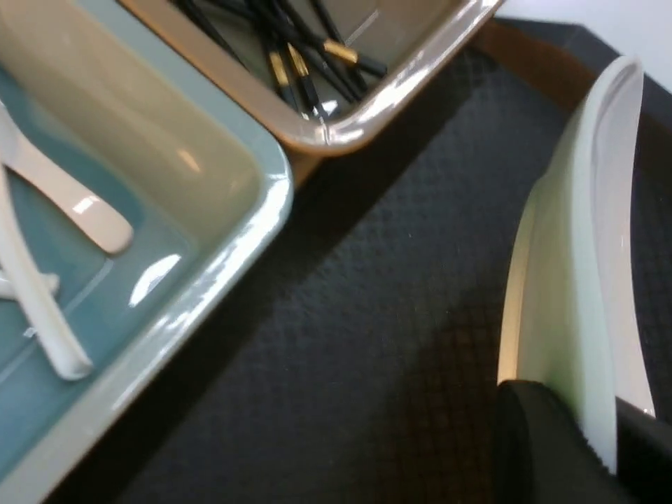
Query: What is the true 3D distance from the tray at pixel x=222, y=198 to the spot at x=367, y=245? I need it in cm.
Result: About 8.9 centimeters apart.
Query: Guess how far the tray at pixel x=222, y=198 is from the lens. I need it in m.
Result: Around 0.300 meters.
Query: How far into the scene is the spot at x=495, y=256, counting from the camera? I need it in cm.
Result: 36.2 centimeters or so.
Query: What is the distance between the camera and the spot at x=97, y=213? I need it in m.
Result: Approximately 0.330 meters.
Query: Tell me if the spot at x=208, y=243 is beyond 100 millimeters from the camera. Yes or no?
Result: Yes
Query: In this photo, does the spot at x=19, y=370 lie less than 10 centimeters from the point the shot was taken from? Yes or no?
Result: No
